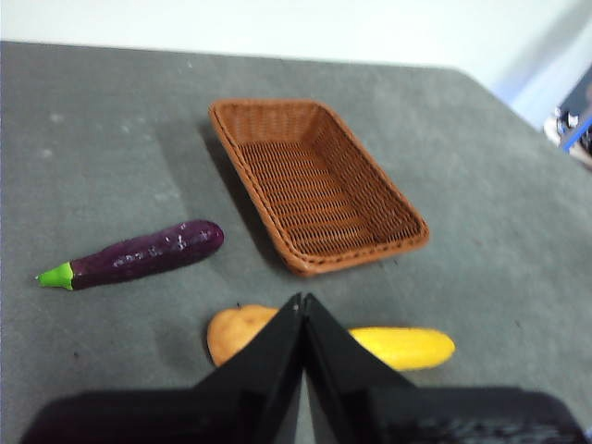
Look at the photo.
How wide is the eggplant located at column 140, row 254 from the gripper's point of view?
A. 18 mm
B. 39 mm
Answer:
B. 39 mm
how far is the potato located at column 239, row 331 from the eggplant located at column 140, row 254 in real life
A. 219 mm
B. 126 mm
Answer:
B. 126 mm
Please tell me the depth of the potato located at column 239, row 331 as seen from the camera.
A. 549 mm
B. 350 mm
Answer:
B. 350 mm
